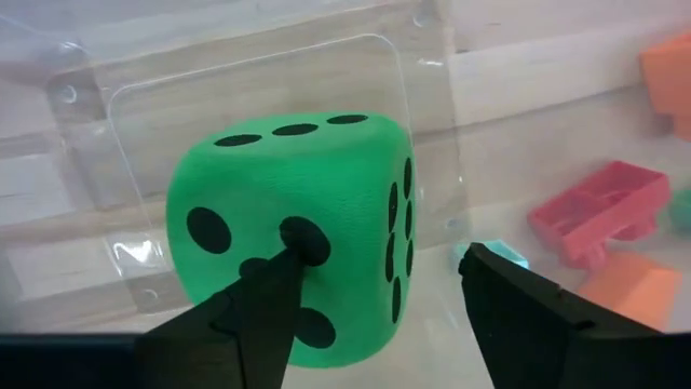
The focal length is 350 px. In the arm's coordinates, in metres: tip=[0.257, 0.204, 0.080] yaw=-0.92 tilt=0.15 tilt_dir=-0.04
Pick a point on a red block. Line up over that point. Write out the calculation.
Red block: at (606, 210)
Where the gripper would land: (380, 258)
Error right in the image ≈ 0.132 m
Error up in the image ≈ -0.005 m, after correcting for the viewing angle (in raw pixels, the point is above the landing spot)
Image right, in the arm's axes = (cos(yaw), sin(yaw)) = (cos(-0.92), sin(-0.92)) = (0.606, -0.796)
Image up, in the arm's axes = (-sin(yaw), cos(yaw)) = (0.796, 0.606)
Move = error right × image right + error up × image up = 0.132 × (0.606, -0.796) + (-0.005) × (0.796, 0.606) = (0.076, -0.108) m
Goal = tip + move = (0.257, 0.204) + (0.076, -0.108) = (0.333, 0.096) m
Length of the move = √(0.076² + (-0.108)²) = 0.132 m
Lined up before moving (within 0.02 m)? 0.132 ≥ 0.02, so no
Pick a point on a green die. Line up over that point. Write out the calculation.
Green die: at (306, 173)
Where the gripper would land: (380, 258)
Error right in the image ≈ -0.022 m
Error up in the image ≈ 0.027 m
Image right, in the arm's axes = (cos(yaw), sin(yaw)) = (cos(-0.92), sin(-0.92)) = (0.606, -0.796)
Image up, in the arm's axes = (-sin(yaw), cos(yaw)) = (0.796, 0.606)
Move = error right × image right + error up × image up = -0.022 × (0.606, -0.796) + 0.027 × (0.796, 0.606) = (0.008, 0.034) m
Goal = tip + move = (0.257, 0.204) + (0.008, 0.034) = (0.265, 0.238) m
Length of the move = √(0.008² + 0.034²) = 0.035 m
Lined up before moving (within 0.02 m)? 0.035 ≥ 0.02, so no
